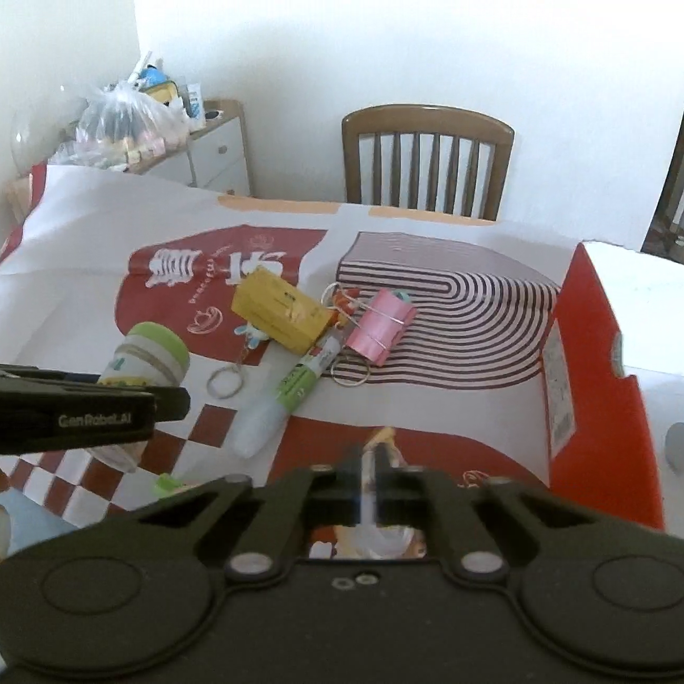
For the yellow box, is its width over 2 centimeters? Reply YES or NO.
YES

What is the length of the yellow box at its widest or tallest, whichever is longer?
About 7.2 centimeters

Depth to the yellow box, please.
About 27.9 centimeters

